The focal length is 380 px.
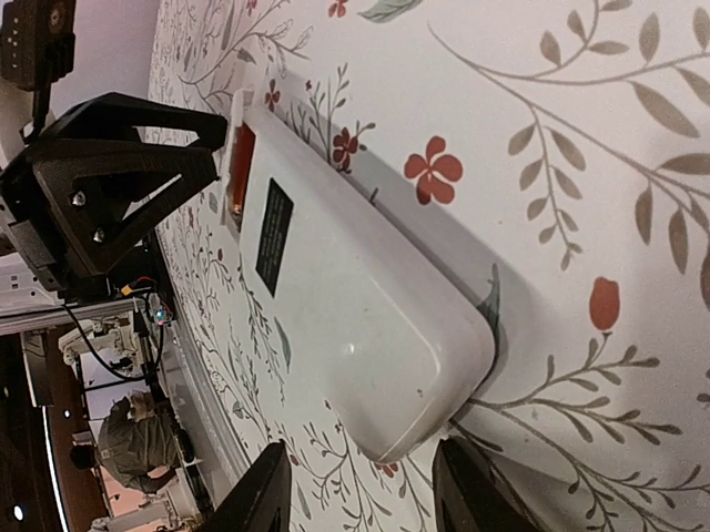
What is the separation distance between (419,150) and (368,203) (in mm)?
19

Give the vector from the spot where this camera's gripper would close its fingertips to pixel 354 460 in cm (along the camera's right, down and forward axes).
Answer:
(-0.2, 2.5, 4.3)

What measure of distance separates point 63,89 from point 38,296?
330 mm

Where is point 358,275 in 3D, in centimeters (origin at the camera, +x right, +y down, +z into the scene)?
(0.0, 0.2, 8.3)

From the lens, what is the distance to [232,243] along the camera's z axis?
0.679 ft

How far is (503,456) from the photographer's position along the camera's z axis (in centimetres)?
7.9

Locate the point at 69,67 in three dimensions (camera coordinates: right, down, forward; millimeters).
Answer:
(-137, -94, 127)

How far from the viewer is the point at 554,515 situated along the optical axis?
0.067 meters

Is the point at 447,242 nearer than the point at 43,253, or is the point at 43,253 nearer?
the point at 447,242

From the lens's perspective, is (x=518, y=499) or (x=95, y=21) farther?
(x=95, y=21)

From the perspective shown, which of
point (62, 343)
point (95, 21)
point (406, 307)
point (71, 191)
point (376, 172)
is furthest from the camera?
point (62, 343)

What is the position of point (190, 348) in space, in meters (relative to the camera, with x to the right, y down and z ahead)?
(-0.190, 0.096, 0.396)

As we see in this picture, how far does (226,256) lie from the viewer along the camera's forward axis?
0.220 meters

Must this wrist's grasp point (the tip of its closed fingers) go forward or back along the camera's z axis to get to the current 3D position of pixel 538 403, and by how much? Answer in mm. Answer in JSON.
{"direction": "back", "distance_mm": 23}

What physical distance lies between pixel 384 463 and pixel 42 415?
4451 millimetres

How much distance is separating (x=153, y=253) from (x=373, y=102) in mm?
473

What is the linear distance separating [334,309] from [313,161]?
0.147ft

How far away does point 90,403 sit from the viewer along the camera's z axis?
10.292 ft

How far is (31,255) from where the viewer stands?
129mm

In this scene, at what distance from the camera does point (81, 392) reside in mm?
3187

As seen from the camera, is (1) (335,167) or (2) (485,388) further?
(1) (335,167)

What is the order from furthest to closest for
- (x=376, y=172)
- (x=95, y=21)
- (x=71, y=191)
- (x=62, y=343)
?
(x=62, y=343) → (x=95, y=21) → (x=71, y=191) → (x=376, y=172)

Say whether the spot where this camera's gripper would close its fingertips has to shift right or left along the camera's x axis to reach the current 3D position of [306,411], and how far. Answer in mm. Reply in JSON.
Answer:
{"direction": "left", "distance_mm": 24}

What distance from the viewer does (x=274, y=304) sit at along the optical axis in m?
0.123

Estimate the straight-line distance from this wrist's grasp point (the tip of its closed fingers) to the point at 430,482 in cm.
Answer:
2.7

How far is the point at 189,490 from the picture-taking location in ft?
2.797

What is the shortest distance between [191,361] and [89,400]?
4046 mm
